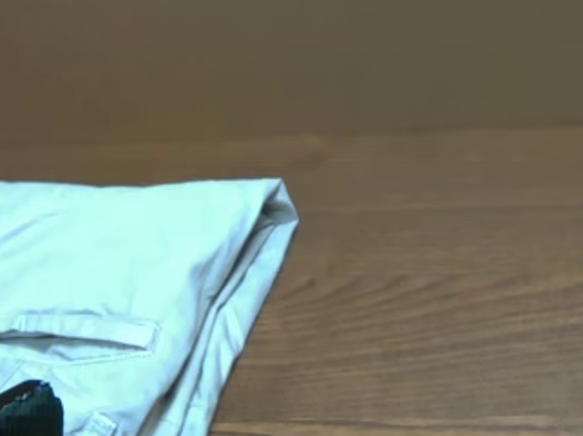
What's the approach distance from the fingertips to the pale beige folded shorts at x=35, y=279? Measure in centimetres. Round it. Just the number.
22

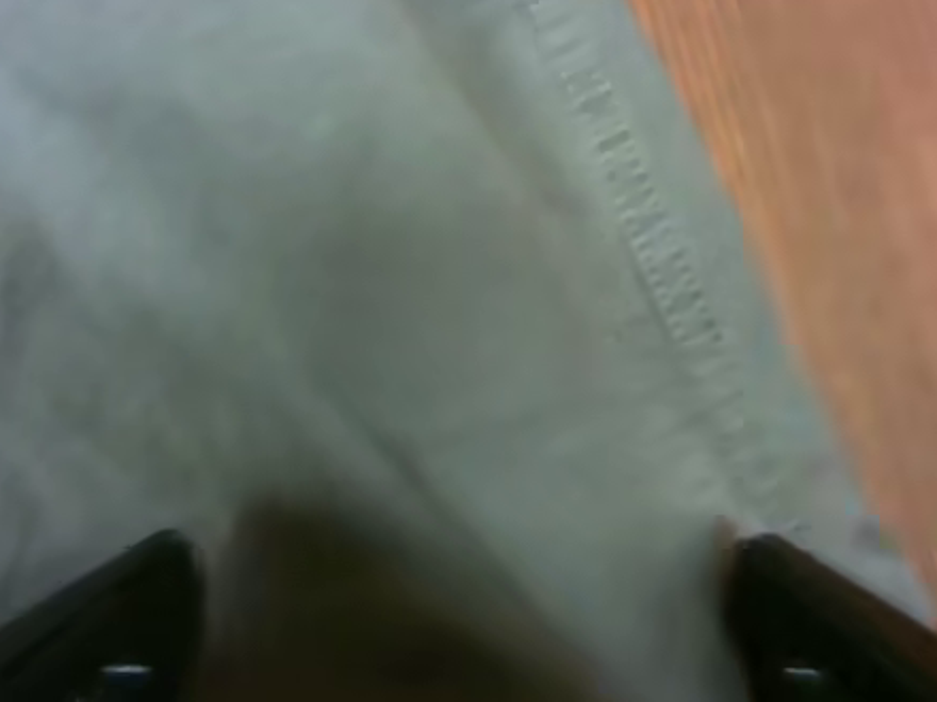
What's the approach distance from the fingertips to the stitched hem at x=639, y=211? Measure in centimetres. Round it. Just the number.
8

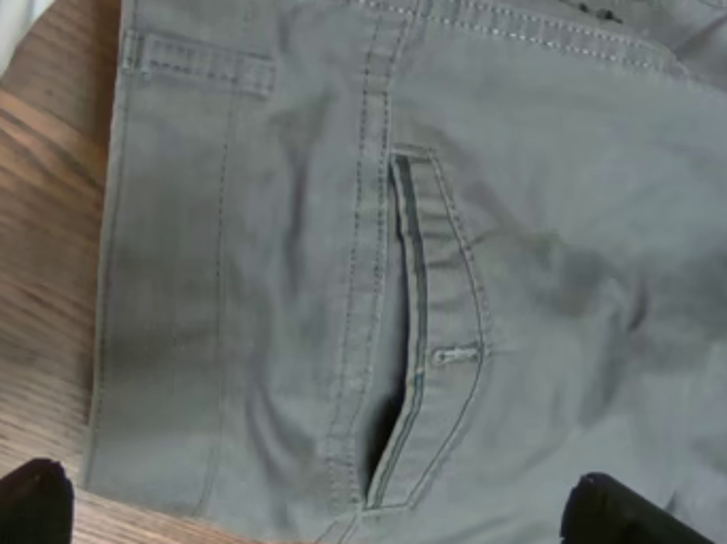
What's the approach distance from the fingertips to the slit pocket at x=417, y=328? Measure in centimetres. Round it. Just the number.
12

